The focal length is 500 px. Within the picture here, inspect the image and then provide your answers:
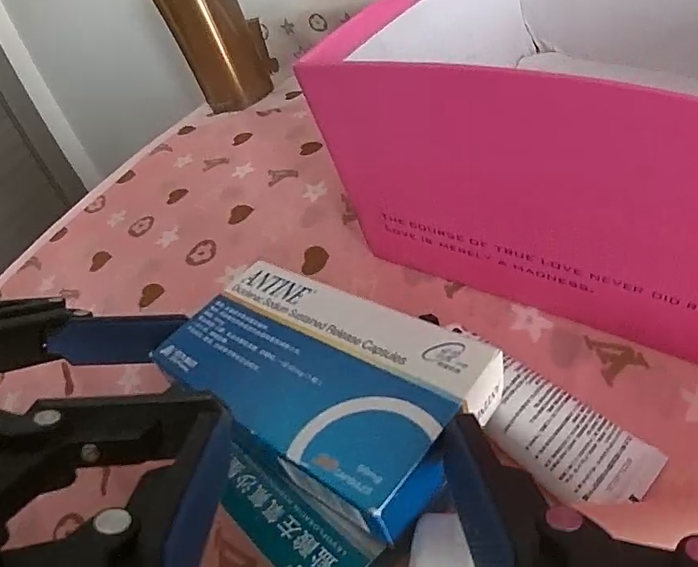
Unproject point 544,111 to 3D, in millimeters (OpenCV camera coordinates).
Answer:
(54, -48, 124)

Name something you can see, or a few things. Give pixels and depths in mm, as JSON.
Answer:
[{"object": "open pink box", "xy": [657, 215], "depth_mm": 123}, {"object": "tall bronze travel mug", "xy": [203, 14], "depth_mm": 378}, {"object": "white tube", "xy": [569, 432], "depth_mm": 136}]

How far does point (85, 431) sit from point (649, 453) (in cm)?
16.2

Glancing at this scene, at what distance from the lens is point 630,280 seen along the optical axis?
0.482 feet

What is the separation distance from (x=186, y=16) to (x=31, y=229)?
1081mm

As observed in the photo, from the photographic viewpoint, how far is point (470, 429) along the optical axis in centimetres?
10.0

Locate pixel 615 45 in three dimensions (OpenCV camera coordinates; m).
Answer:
(0.192, -0.171, 0.288)

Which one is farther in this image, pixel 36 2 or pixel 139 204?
pixel 36 2

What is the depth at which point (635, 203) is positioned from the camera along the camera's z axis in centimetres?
12.5

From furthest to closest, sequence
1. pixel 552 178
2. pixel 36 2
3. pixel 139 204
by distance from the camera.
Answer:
pixel 36 2
pixel 139 204
pixel 552 178

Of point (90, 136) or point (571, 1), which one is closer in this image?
point (571, 1)

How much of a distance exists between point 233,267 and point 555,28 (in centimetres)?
28.5

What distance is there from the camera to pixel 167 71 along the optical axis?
0.725 meters

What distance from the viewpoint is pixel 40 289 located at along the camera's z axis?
1.018ft

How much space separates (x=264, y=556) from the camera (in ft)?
0.479

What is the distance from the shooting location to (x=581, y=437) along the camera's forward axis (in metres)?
0.134

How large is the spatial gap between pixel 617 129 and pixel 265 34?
46.3 centimetres

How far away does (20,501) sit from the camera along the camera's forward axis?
81 mm
